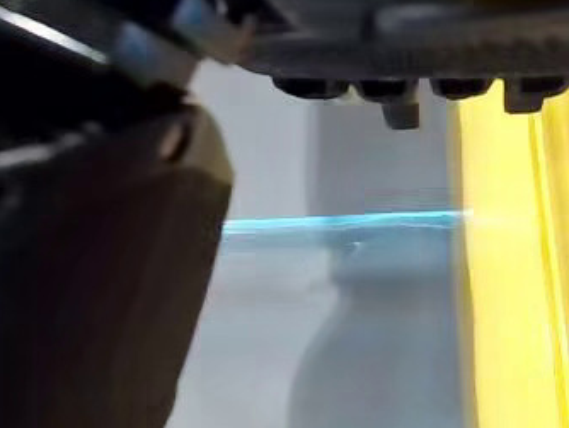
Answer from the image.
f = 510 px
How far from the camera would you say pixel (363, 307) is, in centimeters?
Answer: Approximately 78 cm.
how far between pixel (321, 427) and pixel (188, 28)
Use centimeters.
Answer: Approximately 78 cm.
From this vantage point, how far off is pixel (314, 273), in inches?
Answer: Approximately 31 in.
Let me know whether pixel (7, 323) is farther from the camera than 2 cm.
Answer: Yes.
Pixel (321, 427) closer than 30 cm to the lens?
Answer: No.
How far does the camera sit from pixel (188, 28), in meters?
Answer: Approximately 0.06 m.
